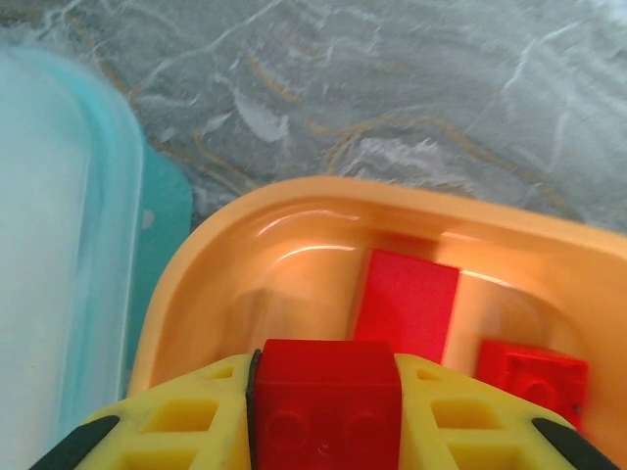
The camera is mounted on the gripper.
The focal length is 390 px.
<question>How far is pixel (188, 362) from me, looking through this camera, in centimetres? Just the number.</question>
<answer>12.3</answer>
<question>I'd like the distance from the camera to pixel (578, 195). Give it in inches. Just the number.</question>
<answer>6.6</answer>
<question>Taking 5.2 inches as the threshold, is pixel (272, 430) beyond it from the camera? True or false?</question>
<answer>False</answer>
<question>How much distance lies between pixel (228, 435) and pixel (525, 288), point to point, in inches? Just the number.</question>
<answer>5.6</answer>
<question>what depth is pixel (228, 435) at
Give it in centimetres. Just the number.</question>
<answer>6.0</answer>
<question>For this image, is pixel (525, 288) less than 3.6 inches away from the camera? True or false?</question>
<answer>False</answer>
